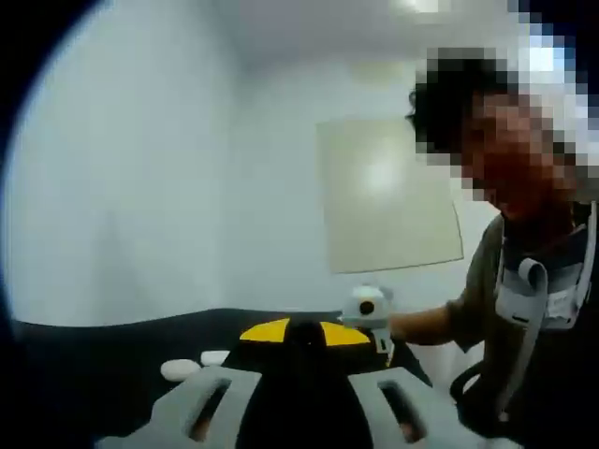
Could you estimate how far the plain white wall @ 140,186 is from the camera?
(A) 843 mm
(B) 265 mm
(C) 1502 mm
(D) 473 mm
D

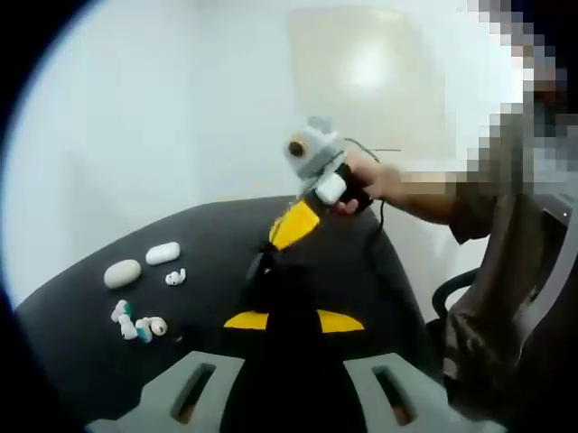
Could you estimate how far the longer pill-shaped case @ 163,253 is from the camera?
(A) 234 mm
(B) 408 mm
A

